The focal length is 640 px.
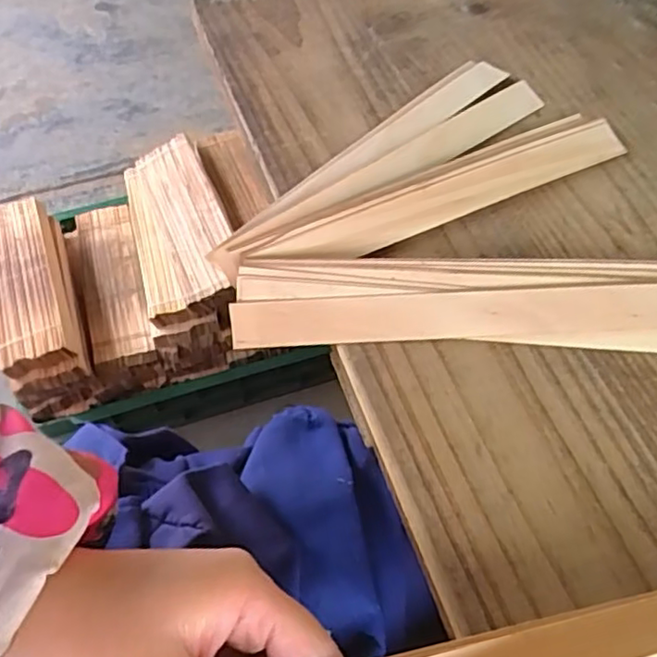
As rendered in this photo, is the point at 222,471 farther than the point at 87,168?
No

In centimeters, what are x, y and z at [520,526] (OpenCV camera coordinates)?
(8.0, 8.3, 26.9)

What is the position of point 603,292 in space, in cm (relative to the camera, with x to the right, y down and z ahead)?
(13.7, -1.8, 32.0)

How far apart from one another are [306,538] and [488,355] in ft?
0.446

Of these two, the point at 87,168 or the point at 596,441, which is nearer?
the point at 596,441

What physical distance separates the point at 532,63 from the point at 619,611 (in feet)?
1.167

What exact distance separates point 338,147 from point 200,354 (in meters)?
0.415

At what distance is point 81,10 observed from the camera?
4.397 ft

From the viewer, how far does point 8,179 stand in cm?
108.1

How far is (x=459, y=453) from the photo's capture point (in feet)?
0.943

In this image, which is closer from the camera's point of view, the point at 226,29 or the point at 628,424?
the point at 628,424

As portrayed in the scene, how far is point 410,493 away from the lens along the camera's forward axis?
0.277 meters

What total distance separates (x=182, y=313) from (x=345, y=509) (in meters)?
0.410

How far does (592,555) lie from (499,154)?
0.750ft

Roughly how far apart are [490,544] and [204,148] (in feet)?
2.173

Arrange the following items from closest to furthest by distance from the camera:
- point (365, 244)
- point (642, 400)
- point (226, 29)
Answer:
1. point (642, 400)
2. point (365, 244)
3. point (226, 29)

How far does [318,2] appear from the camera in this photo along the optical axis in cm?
48.2

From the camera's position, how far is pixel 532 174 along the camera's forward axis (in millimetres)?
373

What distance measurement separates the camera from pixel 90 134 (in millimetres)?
1133

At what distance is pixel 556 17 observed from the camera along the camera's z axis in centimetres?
46.9

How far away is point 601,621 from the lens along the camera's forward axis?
23.2cm

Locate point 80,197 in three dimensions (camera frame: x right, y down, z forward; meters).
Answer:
(-0.409, -0.216, 1.060)

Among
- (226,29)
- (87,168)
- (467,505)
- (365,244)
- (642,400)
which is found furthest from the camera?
(87,168)
